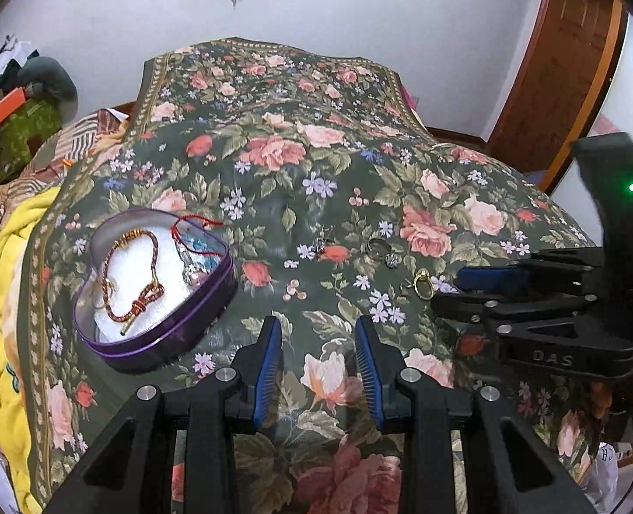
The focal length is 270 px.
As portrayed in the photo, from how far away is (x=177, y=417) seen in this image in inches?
2.48

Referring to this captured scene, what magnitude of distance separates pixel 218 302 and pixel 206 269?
0.071ft

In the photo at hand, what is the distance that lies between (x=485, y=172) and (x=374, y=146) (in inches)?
5.38

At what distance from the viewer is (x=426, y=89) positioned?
4.830 feet

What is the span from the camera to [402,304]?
0.586 feet

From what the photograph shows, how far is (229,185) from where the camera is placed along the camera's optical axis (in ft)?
0.710

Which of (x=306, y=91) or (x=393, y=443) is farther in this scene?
(x=306, y=91)

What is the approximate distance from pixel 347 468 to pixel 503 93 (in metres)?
2.487

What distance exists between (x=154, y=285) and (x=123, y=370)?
54mm

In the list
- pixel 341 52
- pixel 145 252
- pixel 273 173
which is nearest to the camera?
pixel 145 252

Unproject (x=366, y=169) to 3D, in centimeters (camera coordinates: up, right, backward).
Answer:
(8.2, 4.7, -24.2)

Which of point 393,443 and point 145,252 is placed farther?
point 145,252

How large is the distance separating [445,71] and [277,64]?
145.6 cm

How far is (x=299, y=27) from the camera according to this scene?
102.1 cm

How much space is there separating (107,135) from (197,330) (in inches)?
22.38

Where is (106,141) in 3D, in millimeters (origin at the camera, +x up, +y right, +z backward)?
(241, -440, -394)

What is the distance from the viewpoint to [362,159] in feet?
0.805

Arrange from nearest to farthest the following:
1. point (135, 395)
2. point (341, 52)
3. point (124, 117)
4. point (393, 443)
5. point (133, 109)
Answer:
point (135, 395)
point (393, 443)
point (133, 109)
point (124, 117)
point (341, 52)

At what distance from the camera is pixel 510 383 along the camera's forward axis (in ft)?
0.425

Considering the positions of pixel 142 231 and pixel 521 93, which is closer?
pixel 142 231

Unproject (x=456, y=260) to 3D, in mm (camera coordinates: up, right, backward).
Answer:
(-3, 120, -209)

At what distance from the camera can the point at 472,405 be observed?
64mm

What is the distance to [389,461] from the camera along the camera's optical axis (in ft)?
0.344
